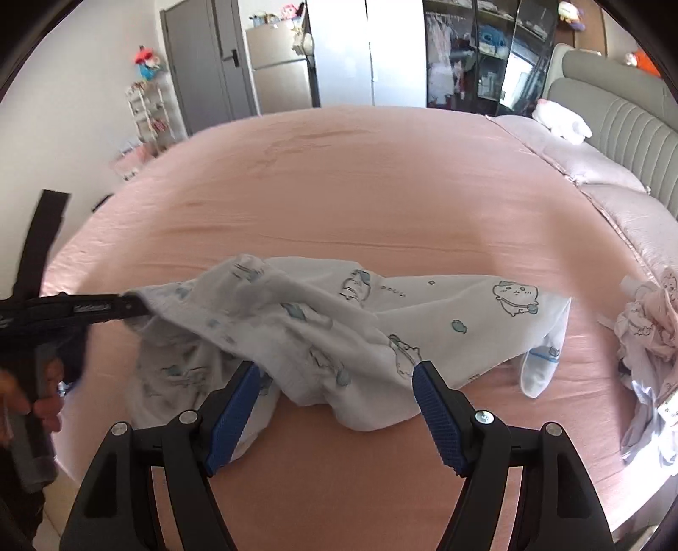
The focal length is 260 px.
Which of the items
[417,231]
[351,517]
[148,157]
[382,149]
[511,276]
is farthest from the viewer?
[148,157]

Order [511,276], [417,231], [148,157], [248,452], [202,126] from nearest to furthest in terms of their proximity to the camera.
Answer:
[248,452] → [511,276] → [417,231] → [148,157] → [202,126]

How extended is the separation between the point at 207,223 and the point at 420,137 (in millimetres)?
508

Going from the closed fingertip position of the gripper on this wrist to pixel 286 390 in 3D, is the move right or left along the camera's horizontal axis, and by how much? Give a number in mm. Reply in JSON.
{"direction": "left", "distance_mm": 35}

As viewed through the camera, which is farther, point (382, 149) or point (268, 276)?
point (382, 149)

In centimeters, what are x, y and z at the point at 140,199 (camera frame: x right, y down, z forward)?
(-54.2, -26.0, 52.0)

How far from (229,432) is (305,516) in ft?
0.34

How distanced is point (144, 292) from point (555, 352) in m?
0.33

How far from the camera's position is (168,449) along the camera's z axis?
53 millimetres

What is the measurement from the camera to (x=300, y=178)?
42.6cm

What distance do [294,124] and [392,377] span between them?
0.88 meters

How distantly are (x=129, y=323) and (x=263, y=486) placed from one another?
6.94 inches

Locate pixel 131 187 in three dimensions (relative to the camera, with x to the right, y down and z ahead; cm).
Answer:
(-72.1, -37.2, 62.6)

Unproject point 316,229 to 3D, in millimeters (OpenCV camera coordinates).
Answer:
(-30, -80, 313)

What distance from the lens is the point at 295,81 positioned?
1.43m

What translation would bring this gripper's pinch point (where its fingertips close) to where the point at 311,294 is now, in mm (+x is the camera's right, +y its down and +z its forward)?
(-20, -37, 33)

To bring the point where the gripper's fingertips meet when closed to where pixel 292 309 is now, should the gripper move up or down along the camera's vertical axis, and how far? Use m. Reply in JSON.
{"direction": "up", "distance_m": 0.028}

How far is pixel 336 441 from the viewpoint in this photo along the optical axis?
0.15 meters

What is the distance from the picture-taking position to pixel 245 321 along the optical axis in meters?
0.16

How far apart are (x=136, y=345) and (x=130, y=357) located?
0.053 ft

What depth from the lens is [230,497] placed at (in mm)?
128

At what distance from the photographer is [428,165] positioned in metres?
0.41

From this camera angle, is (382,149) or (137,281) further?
(382,149)

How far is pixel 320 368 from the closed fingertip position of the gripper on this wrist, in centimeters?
2.8

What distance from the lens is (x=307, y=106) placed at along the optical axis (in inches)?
62.50

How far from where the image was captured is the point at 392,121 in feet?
2.12
